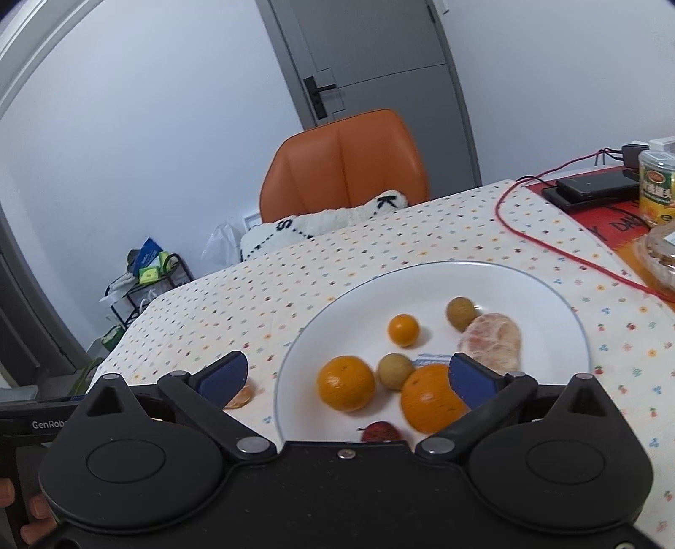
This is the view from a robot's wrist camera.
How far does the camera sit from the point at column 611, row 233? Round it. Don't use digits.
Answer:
Twenty-seven centimetres
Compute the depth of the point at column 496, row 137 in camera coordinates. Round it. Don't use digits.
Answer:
One hundred twenty-eight centimetres
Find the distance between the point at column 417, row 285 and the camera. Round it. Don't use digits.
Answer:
Twenty-seven centimetres
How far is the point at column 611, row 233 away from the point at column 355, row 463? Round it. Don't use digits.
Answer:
Thirty-nine centimetres
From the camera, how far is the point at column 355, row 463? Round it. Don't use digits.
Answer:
Five centimetres
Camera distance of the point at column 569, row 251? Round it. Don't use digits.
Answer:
Twenty-seven centimetres
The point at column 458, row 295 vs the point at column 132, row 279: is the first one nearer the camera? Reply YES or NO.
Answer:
YES
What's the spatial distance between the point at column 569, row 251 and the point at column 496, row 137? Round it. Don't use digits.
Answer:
One hundred thirty centimetres
